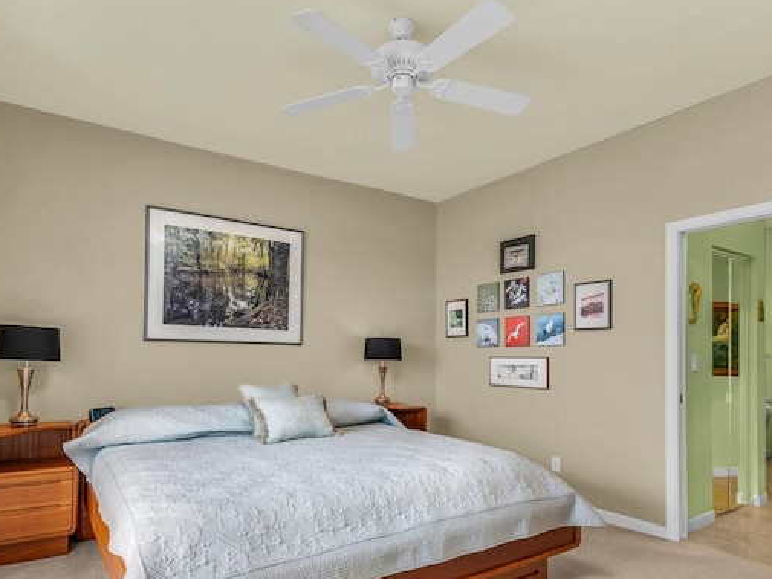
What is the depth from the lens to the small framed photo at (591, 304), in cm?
376.0
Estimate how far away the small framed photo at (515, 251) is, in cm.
432.0
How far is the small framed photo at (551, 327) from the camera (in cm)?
405.7
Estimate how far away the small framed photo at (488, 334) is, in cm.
458.8
